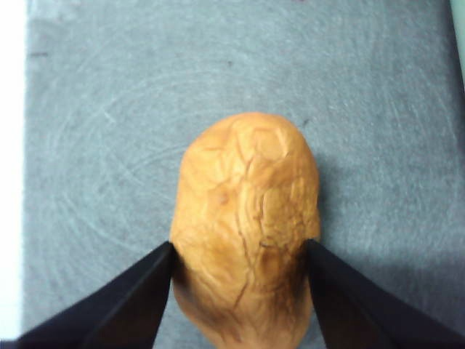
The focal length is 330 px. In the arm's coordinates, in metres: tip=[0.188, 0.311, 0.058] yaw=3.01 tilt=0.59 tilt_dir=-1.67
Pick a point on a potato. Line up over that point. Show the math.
Potato: at (245, 214)
Where the gripper would land: (240, 252)
Offset right in the picture ≈ 0.001 m
Offset up in the picture ≈ 0.012 m
Picture right, in the arm's axes = (cos(yaw), sin(yaw)) = (cos(3.01), sin(3.01)) = (-0.991, 0.131)
Picture up, in the arm's axes = (-sin(yaw), cos(yaw)) = (-0.131, -0.991)
Move = offset right × picture right + offset up × picture up = 0.001 × (-0.991, 0.131) + 0.012 × (-0.131, -0.991) = (-0.003, -0.012) m
Target = tip + move = (0.188, 0.311) + (-0.003, -0.012) = (0.185, 0.299) m
Length of the move = √((-0.003)² + (-0.012)²) = 0.012 m
Lined up before the move (within 0.02 m)? 0.012 < 0.02, so yes
